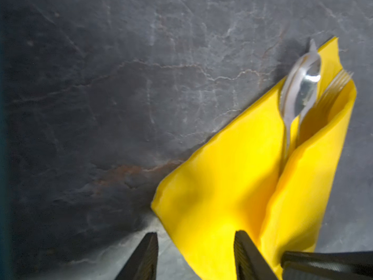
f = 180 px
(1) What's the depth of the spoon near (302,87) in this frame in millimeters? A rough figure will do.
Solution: about 126 millimeters
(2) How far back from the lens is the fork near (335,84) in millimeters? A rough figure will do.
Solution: about 147 millimeters
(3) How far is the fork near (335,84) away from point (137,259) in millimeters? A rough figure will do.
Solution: about 189 millimeters
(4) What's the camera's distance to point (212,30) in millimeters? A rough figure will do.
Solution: about 105 millimeters
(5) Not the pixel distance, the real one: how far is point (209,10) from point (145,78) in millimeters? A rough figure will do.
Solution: about 54 millimeters
